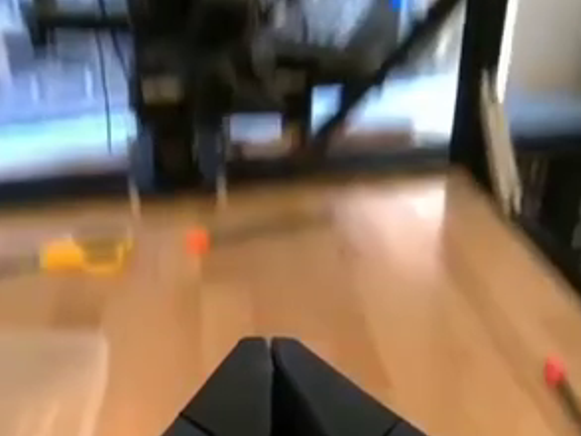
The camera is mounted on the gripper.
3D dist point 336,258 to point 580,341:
22.8 cm
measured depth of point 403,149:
84.5 cm
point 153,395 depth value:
48.6 cm
